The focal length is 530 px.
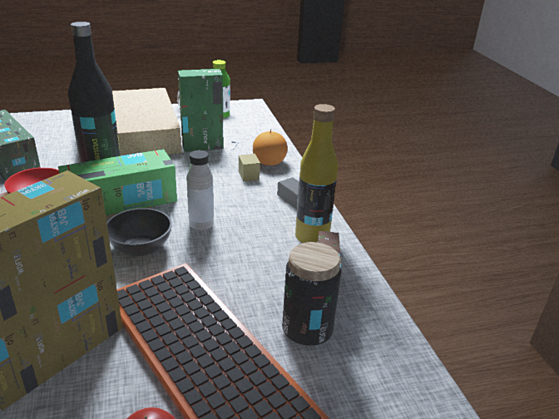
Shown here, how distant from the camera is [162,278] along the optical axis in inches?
30.36

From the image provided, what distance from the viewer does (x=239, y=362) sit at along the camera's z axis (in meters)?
0.644

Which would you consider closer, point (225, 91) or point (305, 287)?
point (305, 287)

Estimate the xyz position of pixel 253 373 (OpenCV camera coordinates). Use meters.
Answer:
(-0.031, 0.196, 0.630)

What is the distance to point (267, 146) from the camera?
3.549 feet

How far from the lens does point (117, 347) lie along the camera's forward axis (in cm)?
67.6

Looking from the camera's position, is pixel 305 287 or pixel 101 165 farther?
pixel 101 165

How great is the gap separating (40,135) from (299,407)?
0.921m

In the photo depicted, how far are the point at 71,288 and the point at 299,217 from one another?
1.285ft

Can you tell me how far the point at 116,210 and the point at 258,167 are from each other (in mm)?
289

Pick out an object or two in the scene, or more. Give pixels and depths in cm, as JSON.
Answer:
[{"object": "bottle", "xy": [317, 179], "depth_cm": 82.1}, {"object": "box", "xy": [27, 283], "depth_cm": 55.4}]

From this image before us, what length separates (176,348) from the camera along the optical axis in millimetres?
657

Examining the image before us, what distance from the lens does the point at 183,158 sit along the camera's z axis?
3.733 ft

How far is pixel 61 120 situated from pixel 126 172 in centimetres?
47.3

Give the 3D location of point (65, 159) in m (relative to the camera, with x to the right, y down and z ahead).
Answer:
(-0.453, -0.106, 1.110)

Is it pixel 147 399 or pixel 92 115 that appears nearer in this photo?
pixel 147 399

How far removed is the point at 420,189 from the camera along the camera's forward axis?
244.8 cm

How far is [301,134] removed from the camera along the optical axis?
9.566 ft
